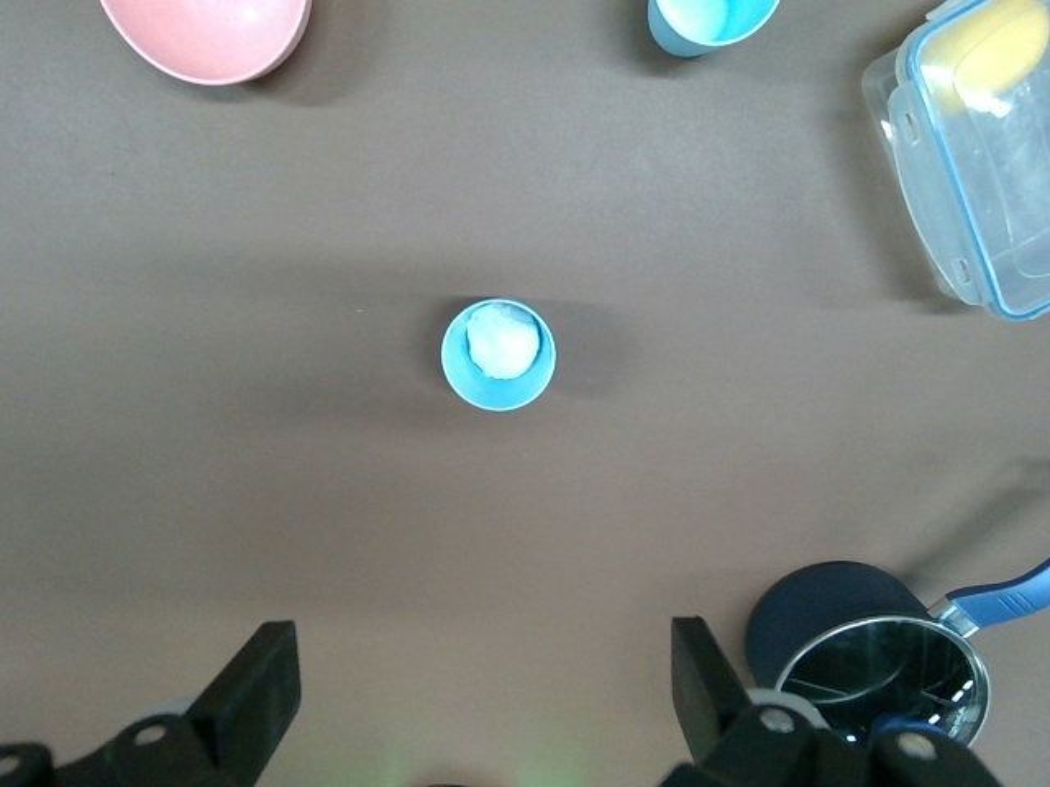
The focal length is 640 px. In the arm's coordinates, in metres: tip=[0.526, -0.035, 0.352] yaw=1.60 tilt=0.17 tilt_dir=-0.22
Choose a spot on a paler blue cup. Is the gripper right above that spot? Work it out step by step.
Paler blue cup: at (499, 354)
Going straight down, the gripper lands at: (529, 348)
Offset right in the picture ≈ -0.023 m
Offset up in the picture ≈ -0.005 m
Picture right, in the arm's axes = (cos(yaw), sin(yaw)) = (cos(1.60), sin(1.60)) = (-0.029, 1.000)
Picture up, in the arm's axes = (-sin(yaw), cos(yaw)) = (-1.000, -0.029)
Move = offset right × picture right + offset up × picture up = -0.023 × (-0.029, 1.000) + (-0.005) × (-1.000, -0.029) = (0.006, -0.023) m
New position = tip + move = (0.526, -0.035) + (0.006, -0.023) = (0.532, -0.058) m
Distance to move = √(0.006² + (-0.023)²) = 0.024 m
Lined up (within 0.02 m)? 0.024 ≥ 0.02, so no
